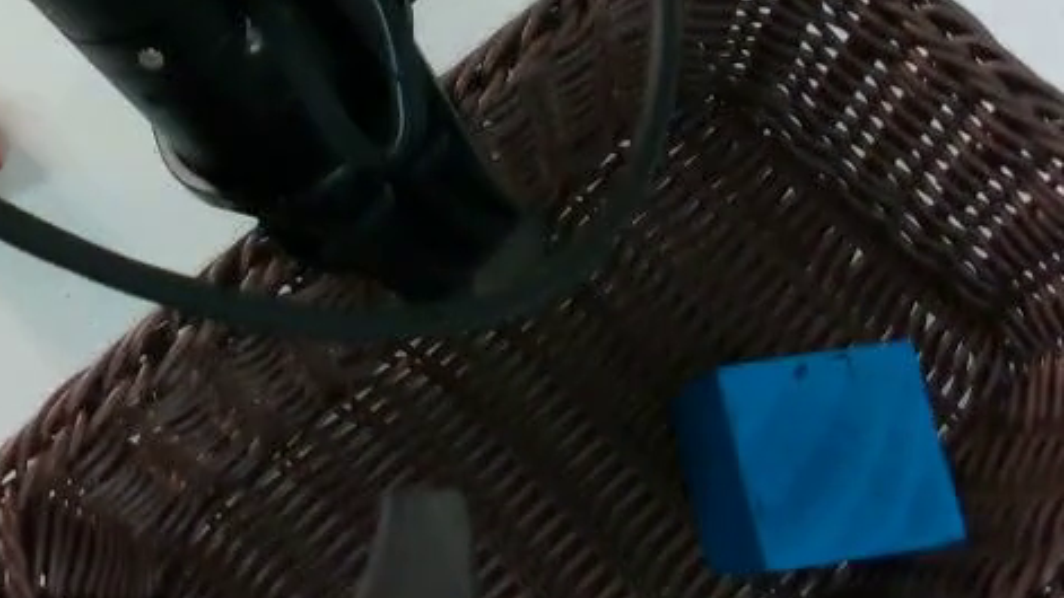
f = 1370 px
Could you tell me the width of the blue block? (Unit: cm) 6.5 cm.
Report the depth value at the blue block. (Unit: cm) 34.2 cm.
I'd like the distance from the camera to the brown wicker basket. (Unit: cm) 36.9 cm.
